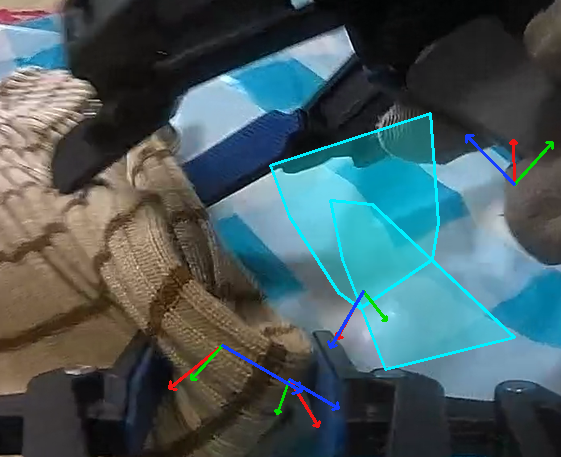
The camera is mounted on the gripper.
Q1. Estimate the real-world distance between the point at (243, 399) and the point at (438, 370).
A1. ~9.7 centimetres

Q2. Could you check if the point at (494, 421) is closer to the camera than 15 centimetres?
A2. Yes

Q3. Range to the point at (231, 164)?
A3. ~20.9 centimetres

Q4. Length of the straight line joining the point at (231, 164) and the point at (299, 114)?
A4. ~3.1 centimetres

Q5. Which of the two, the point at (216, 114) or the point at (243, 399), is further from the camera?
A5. The point at (216, 114)

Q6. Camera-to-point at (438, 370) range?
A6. ~21.5 centimetres

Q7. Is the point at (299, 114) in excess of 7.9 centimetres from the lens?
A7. Yes

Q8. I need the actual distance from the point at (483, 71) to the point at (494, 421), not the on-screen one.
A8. ~6.7 centimetres

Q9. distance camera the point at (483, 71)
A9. ~11.4 centimetres

